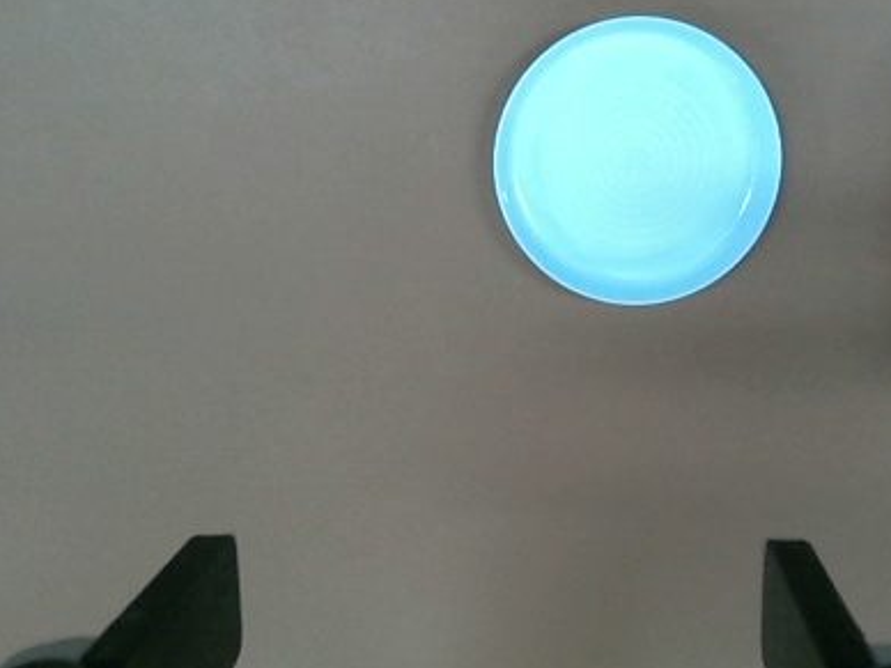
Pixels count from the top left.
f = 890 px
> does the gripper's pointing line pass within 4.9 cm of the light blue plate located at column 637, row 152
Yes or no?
no
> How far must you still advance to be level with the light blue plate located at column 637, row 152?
0.432 m
